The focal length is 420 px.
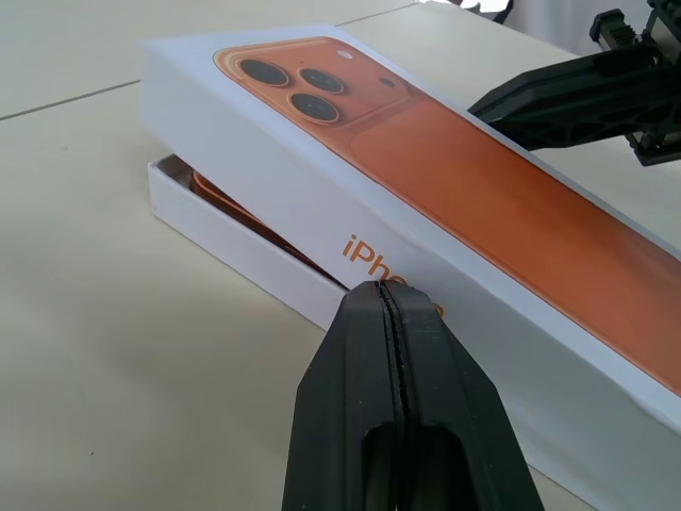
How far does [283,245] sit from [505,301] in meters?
0.068

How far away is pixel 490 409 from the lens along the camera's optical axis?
6.2 cm

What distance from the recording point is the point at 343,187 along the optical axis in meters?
0.098

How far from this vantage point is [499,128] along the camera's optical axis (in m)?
0.167

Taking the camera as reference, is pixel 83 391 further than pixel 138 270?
No

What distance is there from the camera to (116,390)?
0.107 metres

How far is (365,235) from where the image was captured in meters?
0.101

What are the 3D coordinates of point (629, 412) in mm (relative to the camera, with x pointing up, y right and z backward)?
(-33, 62, -89)

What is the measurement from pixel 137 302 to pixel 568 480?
0.130m

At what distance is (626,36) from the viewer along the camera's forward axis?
14.9 cm

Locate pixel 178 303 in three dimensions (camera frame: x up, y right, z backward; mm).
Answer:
(-14, -50, -129)

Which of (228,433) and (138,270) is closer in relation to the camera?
(228,433)

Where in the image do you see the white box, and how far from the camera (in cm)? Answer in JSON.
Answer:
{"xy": [229, 238], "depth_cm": 13.5}

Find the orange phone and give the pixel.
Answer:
(217, 198)

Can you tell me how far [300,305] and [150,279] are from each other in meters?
0.049

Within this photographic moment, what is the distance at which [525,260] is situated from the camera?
10.4 cm

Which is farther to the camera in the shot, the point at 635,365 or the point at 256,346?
the point at 256,346

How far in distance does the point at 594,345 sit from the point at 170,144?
0.402 ft

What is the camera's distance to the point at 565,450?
103mm
